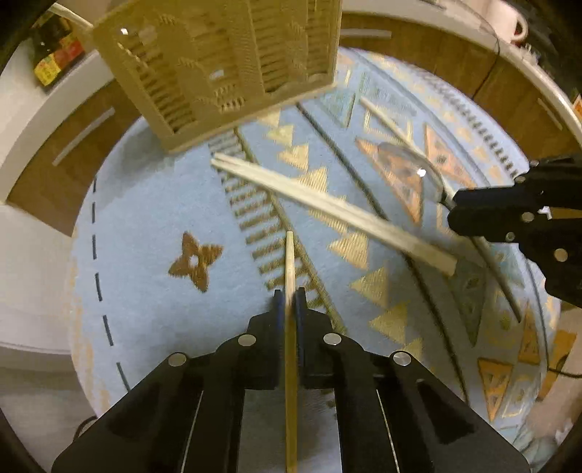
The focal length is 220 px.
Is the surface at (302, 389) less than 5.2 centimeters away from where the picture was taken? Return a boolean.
False
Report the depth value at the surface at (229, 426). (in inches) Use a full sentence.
The distance between the lens and the surface at (229, 426) is 1.7 inches.
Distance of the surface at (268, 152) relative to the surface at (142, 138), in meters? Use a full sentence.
Between the surface at (142, 138) and the surface at (268, 152), the distance is 0.155 meters.
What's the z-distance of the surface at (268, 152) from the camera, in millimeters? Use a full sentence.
From where the picture was taken, the surface at (268, 152) is about 166 millimeters away.
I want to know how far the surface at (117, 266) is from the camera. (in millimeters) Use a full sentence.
The estimated depth of the surface at (117, 266) from the camera is 145 millimeters.
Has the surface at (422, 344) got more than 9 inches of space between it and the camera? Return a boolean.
False
